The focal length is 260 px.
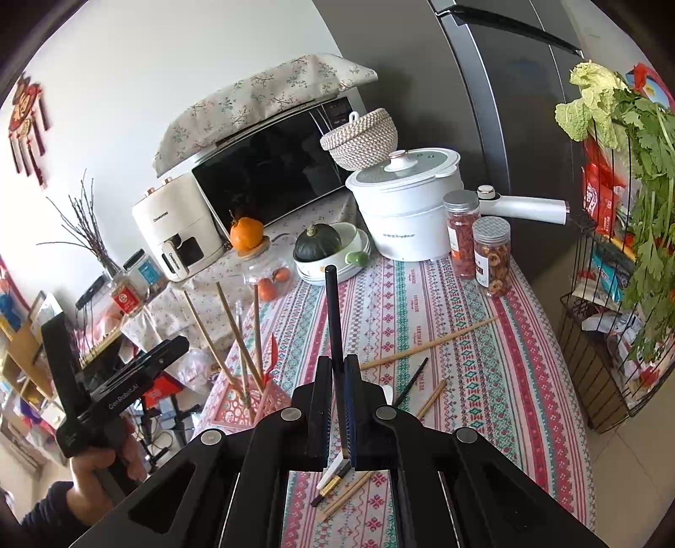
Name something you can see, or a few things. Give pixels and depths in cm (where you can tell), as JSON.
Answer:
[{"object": "basket", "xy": [253, 401]}, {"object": "dark squash", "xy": [317, 243], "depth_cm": 52.2}, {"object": "white electric pot", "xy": [405, 211], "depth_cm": 42.1}]

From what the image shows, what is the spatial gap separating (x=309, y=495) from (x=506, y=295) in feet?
1.359

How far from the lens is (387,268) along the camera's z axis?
531 millimetres

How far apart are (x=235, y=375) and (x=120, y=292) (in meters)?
0.569

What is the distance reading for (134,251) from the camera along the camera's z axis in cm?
79.3

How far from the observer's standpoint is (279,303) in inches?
22.89

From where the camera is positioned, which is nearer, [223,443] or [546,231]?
[223,443]

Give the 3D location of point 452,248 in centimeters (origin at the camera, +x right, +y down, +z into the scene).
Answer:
(19.1, -8.1, 40.3)

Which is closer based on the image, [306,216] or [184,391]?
[306,216]

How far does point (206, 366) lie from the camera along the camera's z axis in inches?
28.74

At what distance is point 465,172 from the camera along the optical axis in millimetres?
574

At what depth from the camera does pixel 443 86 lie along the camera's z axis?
434 mm

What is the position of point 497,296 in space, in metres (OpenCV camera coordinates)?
(0.259, 0.001, 0.370)

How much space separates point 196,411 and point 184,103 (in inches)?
41.34

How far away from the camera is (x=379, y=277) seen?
0.521 m

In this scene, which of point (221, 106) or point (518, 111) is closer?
point (518, 111)

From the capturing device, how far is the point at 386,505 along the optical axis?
21.4cm

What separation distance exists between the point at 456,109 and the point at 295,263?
1.775ft
